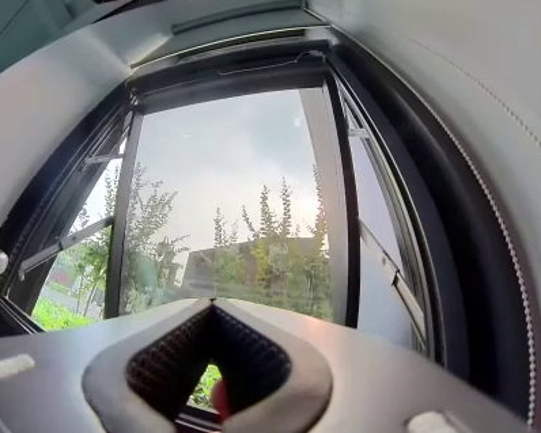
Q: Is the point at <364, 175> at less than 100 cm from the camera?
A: yes
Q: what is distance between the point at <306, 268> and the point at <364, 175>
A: Approximately 24.7 cm.
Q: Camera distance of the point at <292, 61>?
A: 51.1 cm from the camera.
